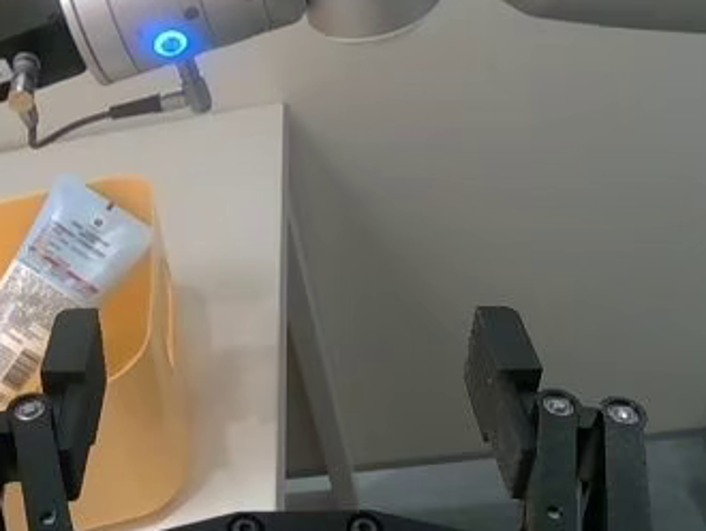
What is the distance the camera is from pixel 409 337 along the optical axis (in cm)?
107.9

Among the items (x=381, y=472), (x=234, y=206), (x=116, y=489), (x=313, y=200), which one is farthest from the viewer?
(x=381, y=472)

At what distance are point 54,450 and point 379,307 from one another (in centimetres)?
90.5

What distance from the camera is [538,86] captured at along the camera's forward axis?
2.840 feet

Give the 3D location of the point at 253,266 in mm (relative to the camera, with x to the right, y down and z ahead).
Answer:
(-82, 1, 685)

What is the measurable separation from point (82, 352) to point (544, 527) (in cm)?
9.1

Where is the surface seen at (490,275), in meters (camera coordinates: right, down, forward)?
(0.160, 0.011, 1.021)

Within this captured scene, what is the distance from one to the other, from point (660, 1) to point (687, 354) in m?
0.859

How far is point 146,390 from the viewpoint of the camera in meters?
0.431

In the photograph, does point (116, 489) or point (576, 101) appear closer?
point (116, 489)

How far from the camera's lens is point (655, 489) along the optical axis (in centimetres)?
125.3

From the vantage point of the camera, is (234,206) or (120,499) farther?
(234,206)

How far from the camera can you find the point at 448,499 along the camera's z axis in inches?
50.57

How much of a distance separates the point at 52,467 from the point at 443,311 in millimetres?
928

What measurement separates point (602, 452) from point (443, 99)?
74.5cm

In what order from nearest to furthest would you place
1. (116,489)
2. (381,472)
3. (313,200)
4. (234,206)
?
(116,489) < (234,206) < (313,200) < (381,472)

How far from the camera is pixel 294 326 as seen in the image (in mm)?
1010

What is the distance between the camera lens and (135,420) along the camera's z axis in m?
0.434

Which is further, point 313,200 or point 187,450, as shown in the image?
point 313,200

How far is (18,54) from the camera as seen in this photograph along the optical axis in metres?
0.309

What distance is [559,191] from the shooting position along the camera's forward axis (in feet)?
3.112

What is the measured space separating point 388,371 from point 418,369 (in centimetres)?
3.9

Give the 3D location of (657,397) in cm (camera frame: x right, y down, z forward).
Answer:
(40.1, 17.4, 117.4)
